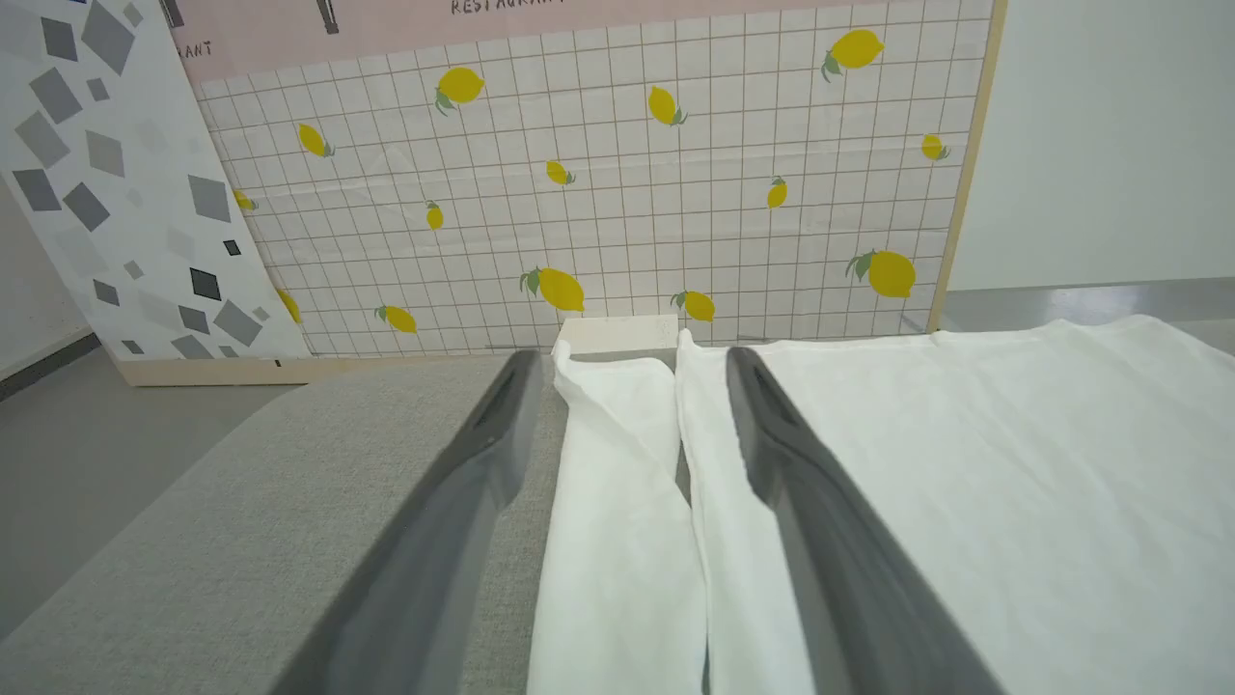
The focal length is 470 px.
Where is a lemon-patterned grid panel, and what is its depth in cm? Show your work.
Position in the image: (597, 183)
Edge pixels: (250, 216), (965, 163)
Apparent span = √((965 - 250)² + (216 - 163)²) = 717 px
Actual span ≈ 124.3 cm
Depth = focal length · actual span / apparent span = 470 · 124.3 / 717 = 81.5 cm
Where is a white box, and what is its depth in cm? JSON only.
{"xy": [618, 330], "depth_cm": 86.7}
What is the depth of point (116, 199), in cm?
85.8
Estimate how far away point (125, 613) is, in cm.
20.7
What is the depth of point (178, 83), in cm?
74.9
